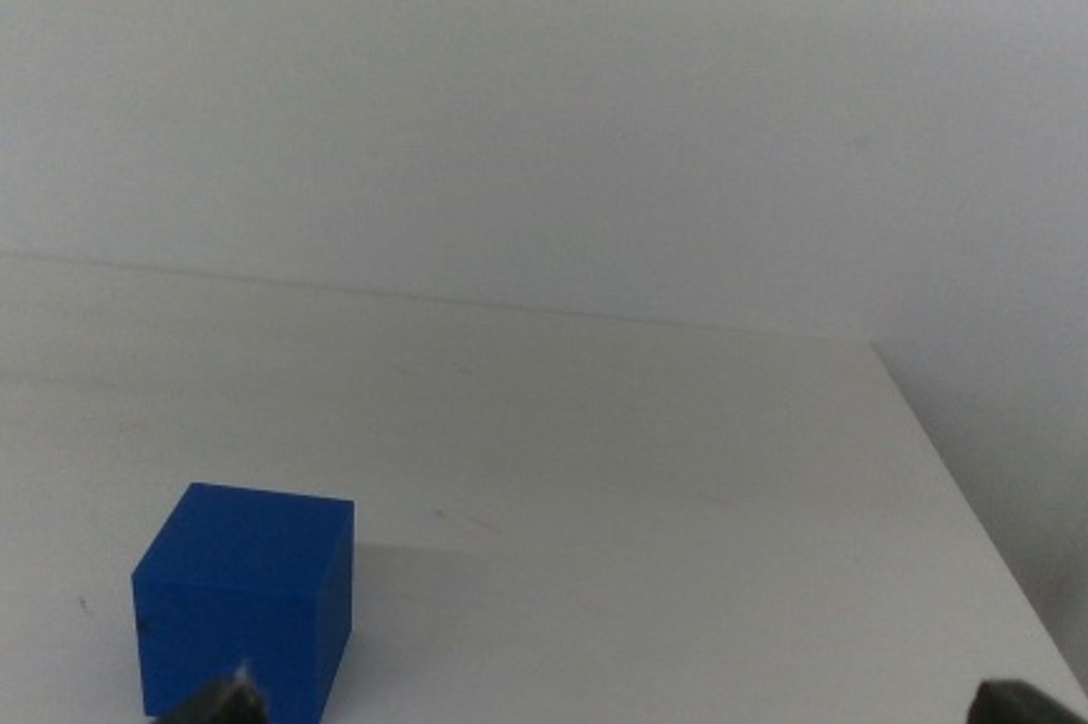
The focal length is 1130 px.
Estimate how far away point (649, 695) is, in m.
0.377
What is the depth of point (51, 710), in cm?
33.7
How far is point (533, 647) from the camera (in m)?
0.392
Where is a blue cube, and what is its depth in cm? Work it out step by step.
Location: (250, 602)
Endpoints: (135, 595), (349, 618)
Size in the image = √((349 − 135)² + (618 − 595)²) = 215 px
Real size ≈ 6.6 cm
Depth = focal length × real size ÷ size in the image = 1130 × 6.6 ÷ 215 = 34.7 cm
